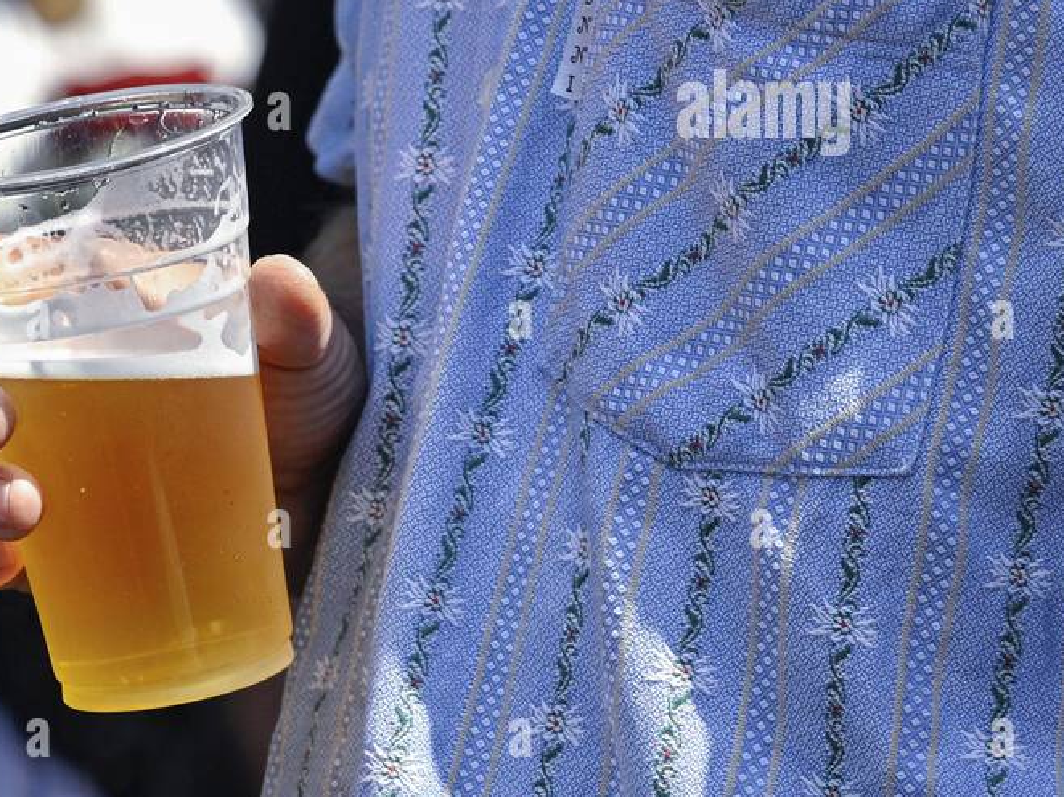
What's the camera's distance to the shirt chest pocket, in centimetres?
79.8 centimeters
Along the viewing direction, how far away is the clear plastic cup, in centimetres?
80.0 centimeters
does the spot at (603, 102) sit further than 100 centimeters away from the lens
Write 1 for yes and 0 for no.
0
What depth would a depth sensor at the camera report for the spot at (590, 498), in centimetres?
80.7 centimeters
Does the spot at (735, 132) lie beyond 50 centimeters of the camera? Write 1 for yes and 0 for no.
1
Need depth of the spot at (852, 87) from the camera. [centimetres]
79.2 centimeters
